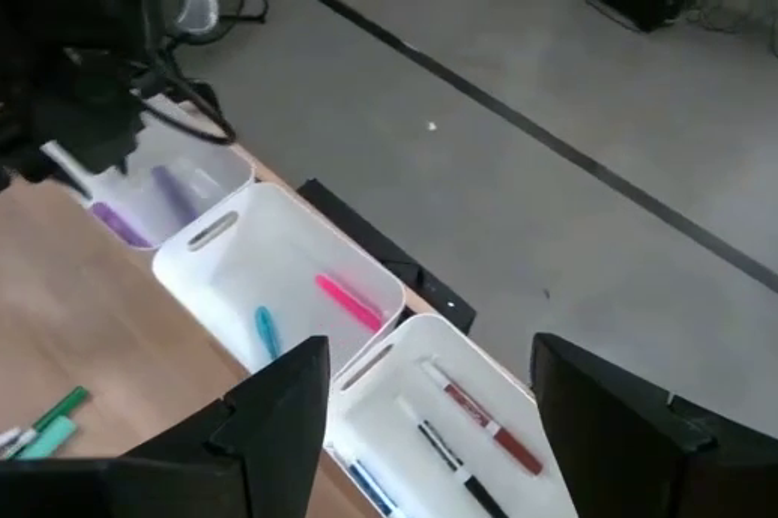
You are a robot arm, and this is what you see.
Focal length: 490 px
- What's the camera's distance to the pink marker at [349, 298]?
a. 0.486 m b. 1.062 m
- a.
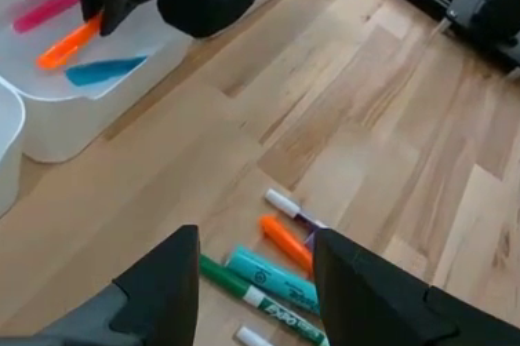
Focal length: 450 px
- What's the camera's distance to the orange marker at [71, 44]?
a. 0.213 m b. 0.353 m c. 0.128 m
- b.
